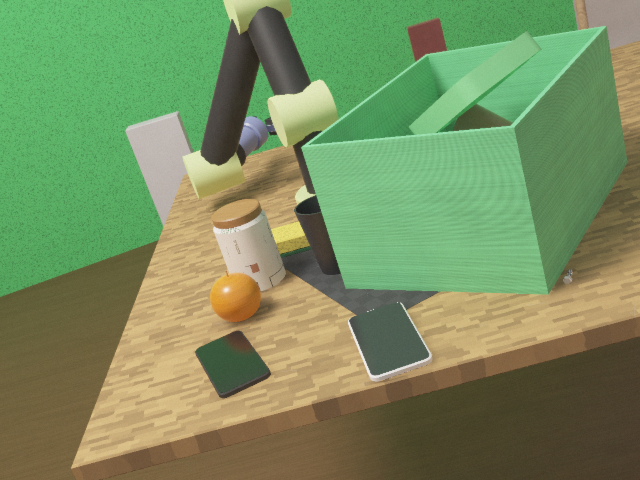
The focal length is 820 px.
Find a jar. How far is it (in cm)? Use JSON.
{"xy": [248, 242], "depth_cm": 121.3}
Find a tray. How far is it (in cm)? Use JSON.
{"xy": [476, 85], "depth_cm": 109.1}
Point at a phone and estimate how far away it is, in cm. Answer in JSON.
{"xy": [389, 342], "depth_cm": 99.8}
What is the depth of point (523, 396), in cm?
208.5
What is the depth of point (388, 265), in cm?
111.9
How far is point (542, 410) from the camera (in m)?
2.015
